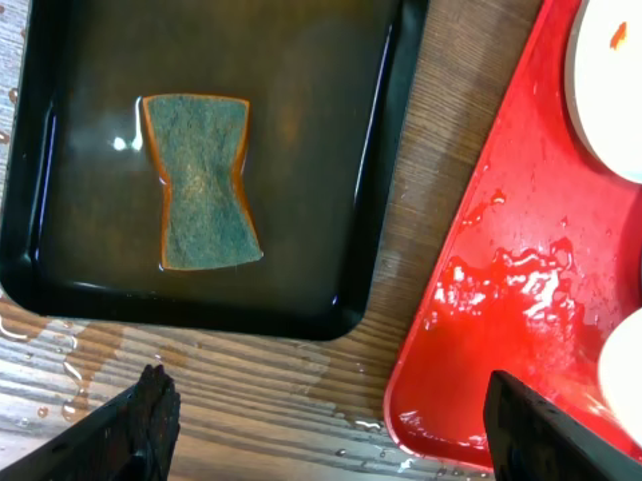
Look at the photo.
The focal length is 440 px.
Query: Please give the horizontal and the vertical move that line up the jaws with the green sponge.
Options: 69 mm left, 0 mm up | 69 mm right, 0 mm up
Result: 69 mm left, 0 mm up
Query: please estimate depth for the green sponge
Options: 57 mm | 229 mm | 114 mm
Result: 229 mm
